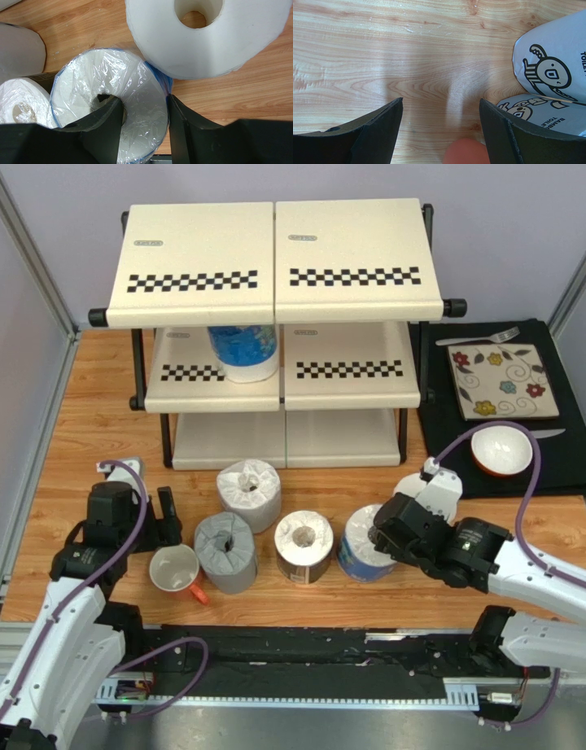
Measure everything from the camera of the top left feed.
<question>How much farther than the point at <240, 123> is the plain white paper roll @ <206, 44> from the camera, in inches? Digits only.</question>
<answer>2.9</answer>
<question>How much farther than the point at <242, 15> is the point at <23, 59> from the camera, in inches? Digits only.</question>
<answer>5.3</answer>
<question>How much farther than the point at <151, 17> is the point at <65, 121> from the camera, in inches? Digits only.</question>
<answer>1.0</answer>
<question>How much farther than the point at <82, 124> is the point at <156, 50> from the camera, in inches? Digits only.</question>
<answer>1.7</answer>
<question>How much is the distance from the plain white paper roll @ <206, 44> to the point at <242, 15>, in inches? Digits only.</question>
<answer>1.2</answer>
<question>How far is it from the point at <23, 59> over to the point at <82, 124>, in inches? Digits only.</question>
<answer>9.2</answer>
<question>How far is the point at <151, 17> to the point at <240, 123>, in inches? Digits only.</question>
<answer>4.0</answer>
